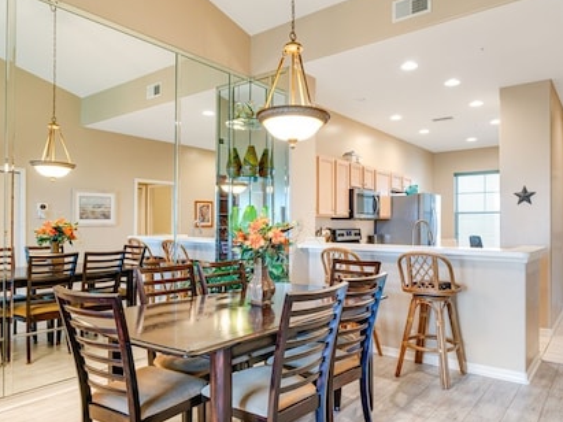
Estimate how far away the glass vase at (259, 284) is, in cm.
253.1
